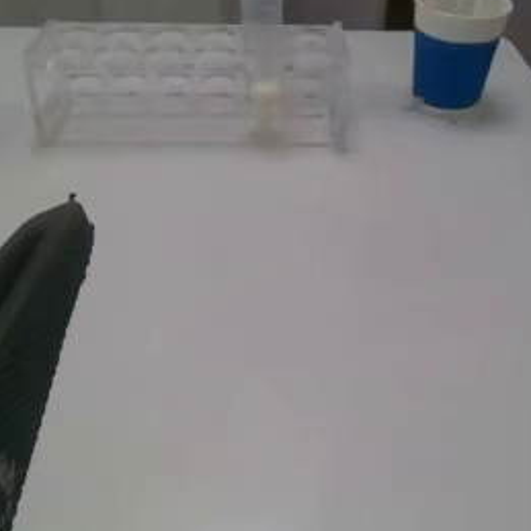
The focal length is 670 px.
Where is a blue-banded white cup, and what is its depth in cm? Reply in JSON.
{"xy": [464, 11], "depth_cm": 55.0}
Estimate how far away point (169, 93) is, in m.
0.502
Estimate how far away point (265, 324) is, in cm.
38.0
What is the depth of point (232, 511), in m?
0.294
